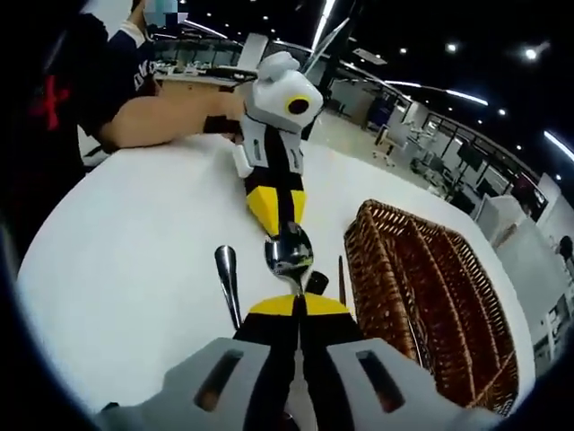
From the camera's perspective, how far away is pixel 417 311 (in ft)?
0.502

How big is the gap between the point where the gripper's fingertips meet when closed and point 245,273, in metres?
0.060

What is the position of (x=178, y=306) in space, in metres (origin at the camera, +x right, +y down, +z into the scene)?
(-0.088, 0.073, 0.107)

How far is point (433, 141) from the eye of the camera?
4097mm

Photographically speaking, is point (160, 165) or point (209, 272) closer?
point (209, 272)

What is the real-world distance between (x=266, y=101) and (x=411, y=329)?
27.6 centimetres

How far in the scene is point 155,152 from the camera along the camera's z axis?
9.37 inches

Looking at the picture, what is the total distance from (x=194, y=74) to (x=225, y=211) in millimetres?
2063

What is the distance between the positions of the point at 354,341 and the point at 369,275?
98 mm

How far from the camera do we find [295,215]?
0.194 m

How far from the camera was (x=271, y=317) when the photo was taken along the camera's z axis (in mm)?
82

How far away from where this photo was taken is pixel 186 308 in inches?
4.30

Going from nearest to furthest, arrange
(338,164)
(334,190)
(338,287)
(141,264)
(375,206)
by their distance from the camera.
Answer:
(141,264) → (338,287) → (375,206) → (334,190) → (338,164)

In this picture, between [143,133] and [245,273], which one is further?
[143,133]

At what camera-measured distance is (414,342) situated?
12.8cm

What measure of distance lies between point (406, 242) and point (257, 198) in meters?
0.193

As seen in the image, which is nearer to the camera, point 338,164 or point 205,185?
point 205,185

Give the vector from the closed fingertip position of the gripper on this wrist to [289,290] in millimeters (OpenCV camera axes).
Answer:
(-18, 15, 25)

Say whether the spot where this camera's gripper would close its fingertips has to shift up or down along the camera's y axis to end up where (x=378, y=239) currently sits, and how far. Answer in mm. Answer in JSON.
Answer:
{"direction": "up", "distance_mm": 28}

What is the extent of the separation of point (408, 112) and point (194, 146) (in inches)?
246.83

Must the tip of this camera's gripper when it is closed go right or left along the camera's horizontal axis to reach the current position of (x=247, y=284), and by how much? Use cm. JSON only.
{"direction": "left", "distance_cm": 5.2}

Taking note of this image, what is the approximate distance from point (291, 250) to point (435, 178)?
5.340 metres

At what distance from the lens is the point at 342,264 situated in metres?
0.194

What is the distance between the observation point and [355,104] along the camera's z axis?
487.5cm

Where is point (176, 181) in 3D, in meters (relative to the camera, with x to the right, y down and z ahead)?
(-0.155, -0.034, 0.206)

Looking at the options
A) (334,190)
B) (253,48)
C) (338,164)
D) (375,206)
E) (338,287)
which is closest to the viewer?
(338,287)

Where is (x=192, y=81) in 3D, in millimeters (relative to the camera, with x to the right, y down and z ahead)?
(-1050, -1275, 1364)
